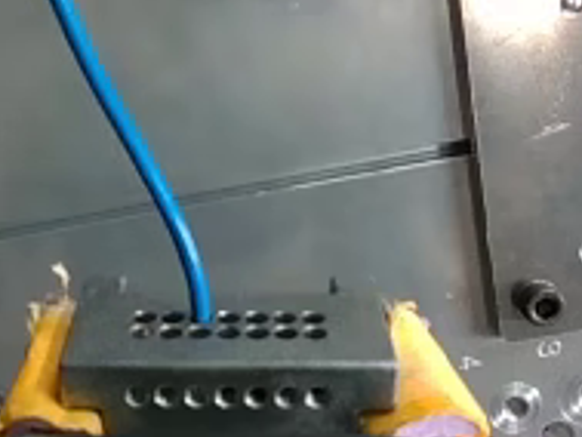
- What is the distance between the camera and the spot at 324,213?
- Estimated at 22.9 centimeters.
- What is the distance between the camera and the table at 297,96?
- Estimated at 22.1 centimeters.
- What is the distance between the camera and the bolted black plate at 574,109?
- Estimated at 22.5 centimeters.
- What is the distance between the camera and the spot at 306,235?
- Estimated at 23.0 centimeters.
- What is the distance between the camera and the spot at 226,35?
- Estimated at 21.6 centimeters.
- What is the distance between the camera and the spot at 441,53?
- Estimated at 22.3 centimeters.
